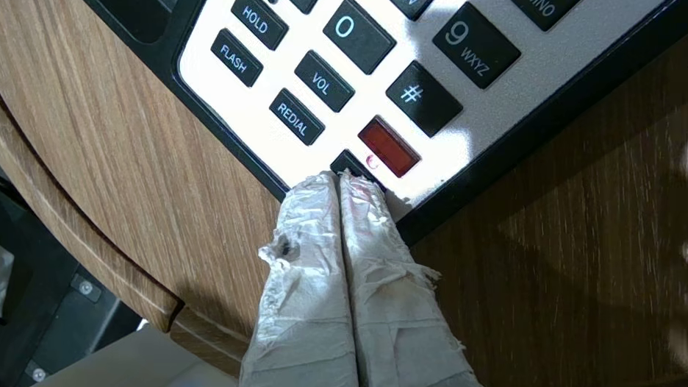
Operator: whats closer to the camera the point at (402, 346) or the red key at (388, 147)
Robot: the point at (402, 346)
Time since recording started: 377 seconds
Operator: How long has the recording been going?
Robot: 377 seconds
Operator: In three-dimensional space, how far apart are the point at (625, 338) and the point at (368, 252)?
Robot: 3.9 inches
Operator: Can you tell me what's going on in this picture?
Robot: Two gripper fingers wrapped in worn white tape are touching the lower edge of a telephone keypad that sits on a wood-grain surface.
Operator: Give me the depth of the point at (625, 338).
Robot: 5.8 inches
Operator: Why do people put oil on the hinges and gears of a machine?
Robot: Oil reduces friction between moving parts, so they run smoothly and wear out more slowly.
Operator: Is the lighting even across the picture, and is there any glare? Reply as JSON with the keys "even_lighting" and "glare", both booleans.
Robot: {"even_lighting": false, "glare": true}
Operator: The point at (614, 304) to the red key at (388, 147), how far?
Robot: 3.4 inches
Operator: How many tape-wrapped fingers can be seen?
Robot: Two fingers
